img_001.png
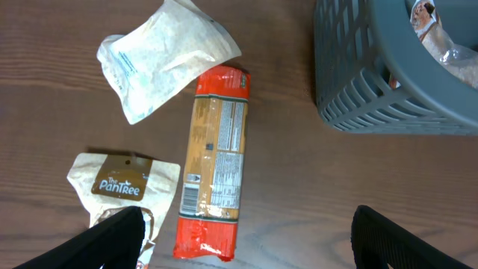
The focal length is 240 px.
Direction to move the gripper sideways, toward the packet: left.
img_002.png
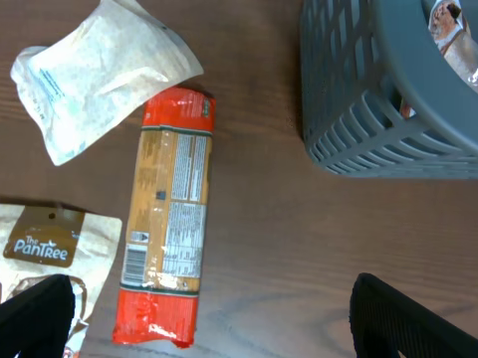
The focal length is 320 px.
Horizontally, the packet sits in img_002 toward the left.
